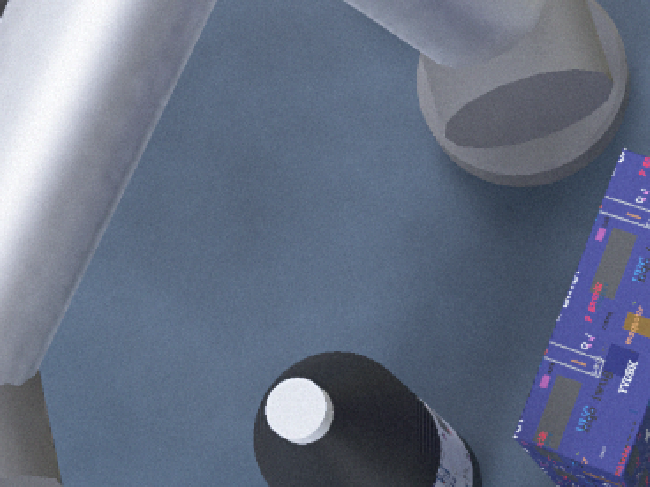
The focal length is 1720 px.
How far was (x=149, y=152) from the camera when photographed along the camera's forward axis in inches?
48.93

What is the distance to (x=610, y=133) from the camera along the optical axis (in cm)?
114.5

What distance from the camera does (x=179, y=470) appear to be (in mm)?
1176

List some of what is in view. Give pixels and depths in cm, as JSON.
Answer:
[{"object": "bottle", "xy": [364, 452], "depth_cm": 87.9}]

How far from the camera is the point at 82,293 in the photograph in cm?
122.7

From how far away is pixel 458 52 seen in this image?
0.996m

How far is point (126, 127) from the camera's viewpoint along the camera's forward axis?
79.8 cm
